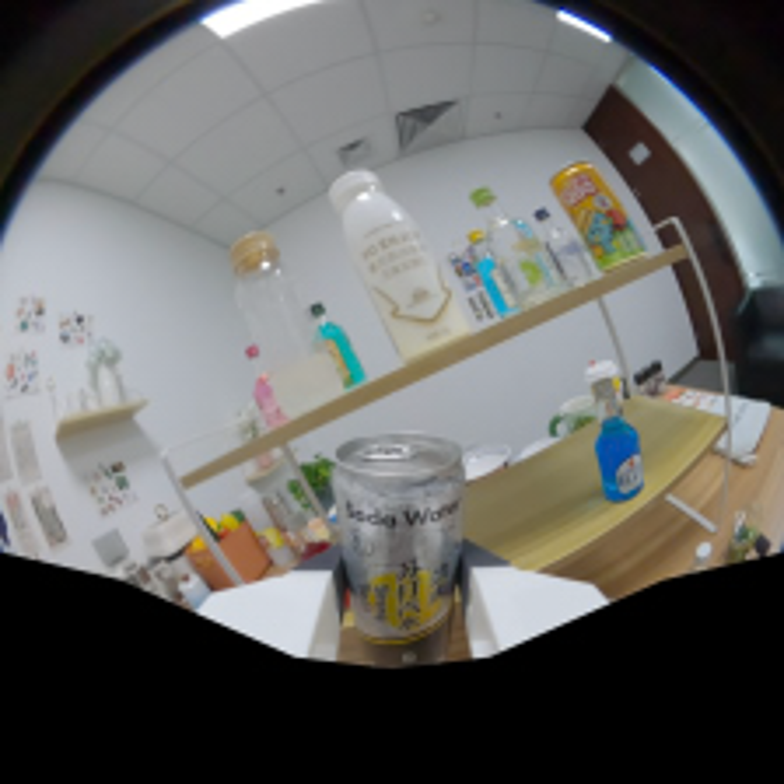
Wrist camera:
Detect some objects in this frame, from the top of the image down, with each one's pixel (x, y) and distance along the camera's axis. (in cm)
orange beverage can: [603, 222], 16.0 cm
white plastic bottle: [418, 309], 17.7 cm
teal liquid bottle: [334, 337], 30.0 cm
glass bottle with cork: [299, 372], 19.6 cm
blue liquid bottle: [617, 446], 17.7 cm
green plant: [316, 470], 139.6 cm
orange box: [243, 547], 62.1 cm

